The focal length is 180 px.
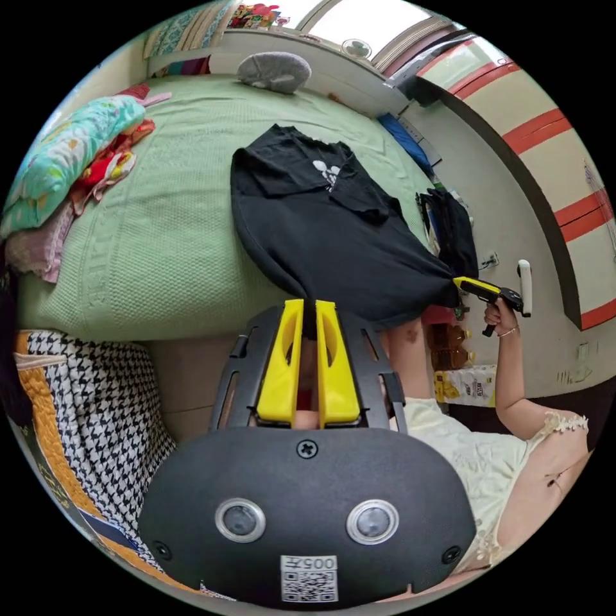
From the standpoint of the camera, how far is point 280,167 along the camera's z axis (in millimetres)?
347

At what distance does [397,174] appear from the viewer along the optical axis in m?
0.630

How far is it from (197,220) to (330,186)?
344 millimetres

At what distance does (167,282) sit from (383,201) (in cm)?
60.2

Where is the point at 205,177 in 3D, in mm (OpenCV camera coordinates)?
(-215, -274, 267)

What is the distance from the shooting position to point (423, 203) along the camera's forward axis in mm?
559

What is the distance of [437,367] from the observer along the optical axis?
1223mm

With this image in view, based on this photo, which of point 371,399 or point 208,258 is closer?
point 371,399

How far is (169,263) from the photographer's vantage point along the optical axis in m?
0.234

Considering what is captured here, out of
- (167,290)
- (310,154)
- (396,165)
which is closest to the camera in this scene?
(167,290)

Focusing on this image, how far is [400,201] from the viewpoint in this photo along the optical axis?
55.4 centimetres

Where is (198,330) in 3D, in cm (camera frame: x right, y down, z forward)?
(-20.2, 3.2, 28.7)

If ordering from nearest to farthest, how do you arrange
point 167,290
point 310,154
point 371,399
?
point 371,399 < point 167,290 < point 310,154

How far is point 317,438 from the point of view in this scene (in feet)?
0.165

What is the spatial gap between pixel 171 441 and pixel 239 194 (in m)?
0.772

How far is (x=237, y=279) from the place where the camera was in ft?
0.944

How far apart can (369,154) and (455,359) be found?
4.674ft

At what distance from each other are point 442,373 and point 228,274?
1.573m

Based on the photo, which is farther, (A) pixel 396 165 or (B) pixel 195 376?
(A) pixel 396 165

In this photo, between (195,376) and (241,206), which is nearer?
(241,206)

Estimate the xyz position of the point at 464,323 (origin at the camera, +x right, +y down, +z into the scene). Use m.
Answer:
(1.130, 0.078, 1.042)

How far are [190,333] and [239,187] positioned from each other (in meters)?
0.300

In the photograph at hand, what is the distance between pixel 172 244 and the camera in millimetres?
241
